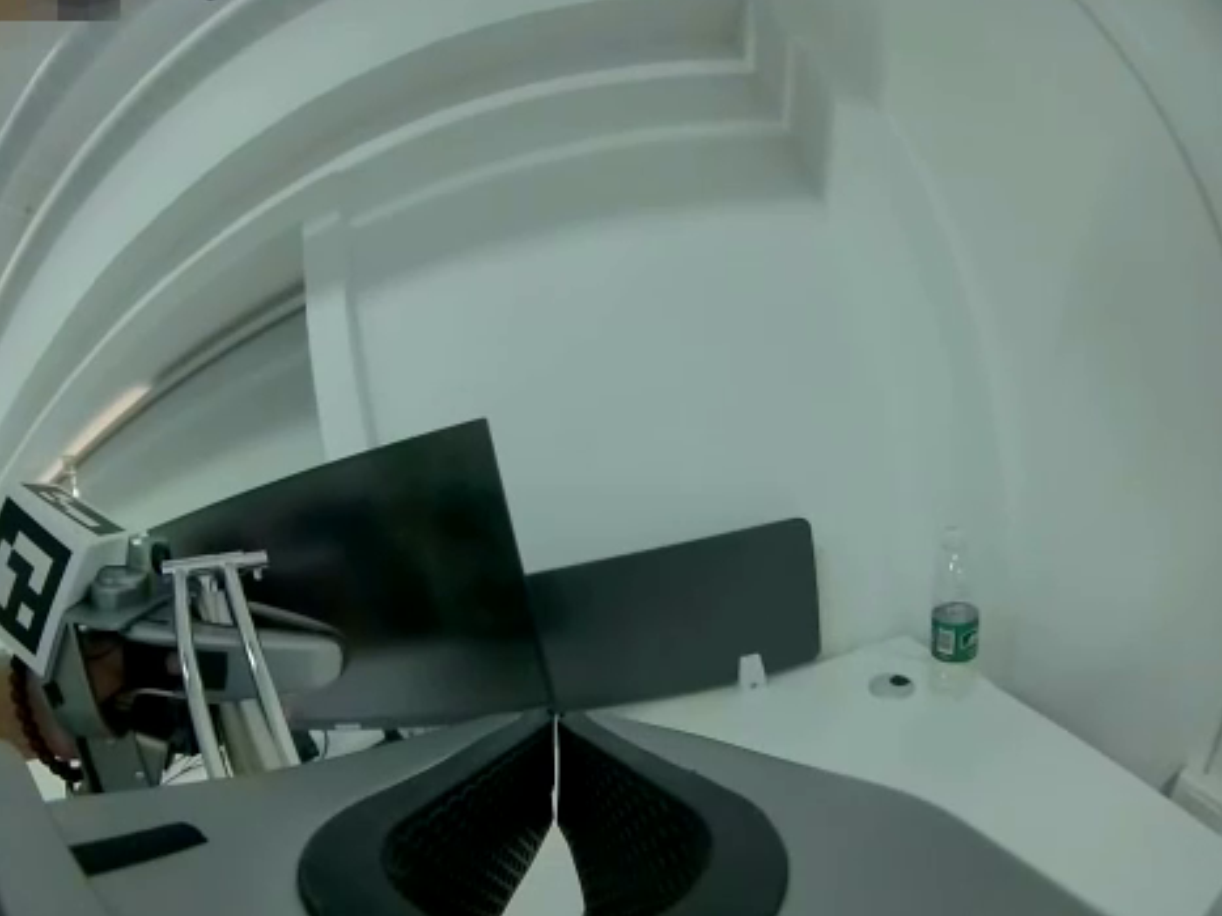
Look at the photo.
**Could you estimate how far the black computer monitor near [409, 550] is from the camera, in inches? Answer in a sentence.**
The z-distance from the camera to the black computer monitor near [409, 550] is 17.1 inches.

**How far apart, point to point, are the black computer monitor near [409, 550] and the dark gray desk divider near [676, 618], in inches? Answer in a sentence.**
In the real scene, the black computer monitor near [409, 550] and the dark gray desk divider near [676, 618] are separated by 15.1 inches, point to point.

